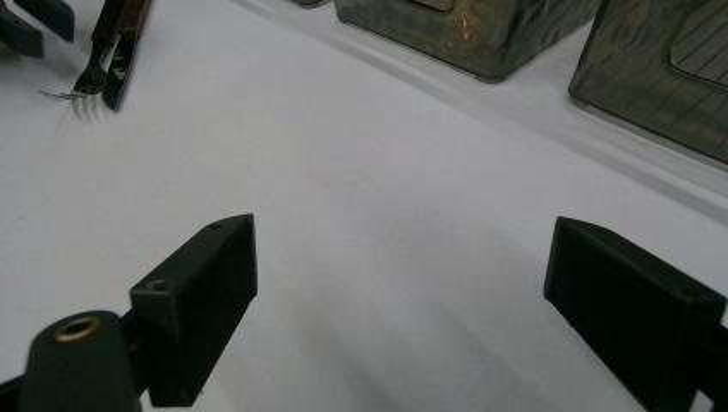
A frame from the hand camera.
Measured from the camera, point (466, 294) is one hundred thirty-six millimetres away.
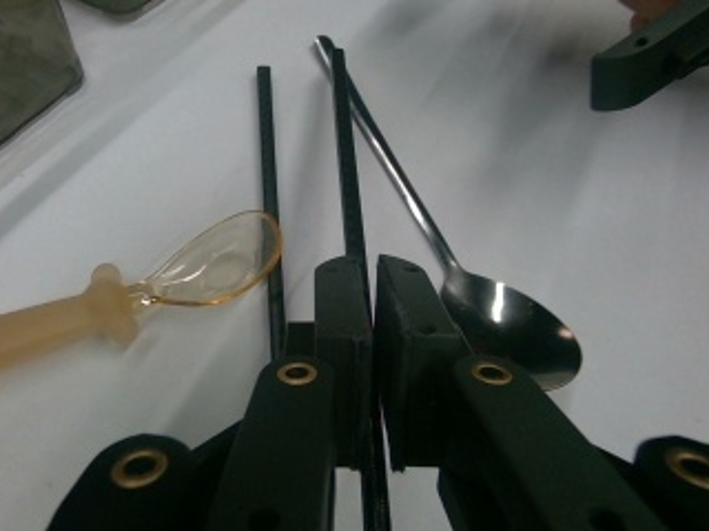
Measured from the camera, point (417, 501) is one hundred thirty-two millimetres away.
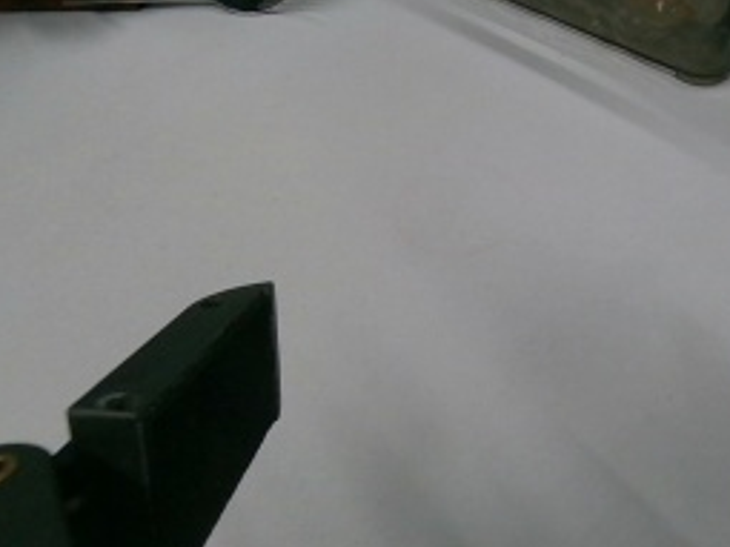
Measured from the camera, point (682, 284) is one hundred fifty millimetres away.
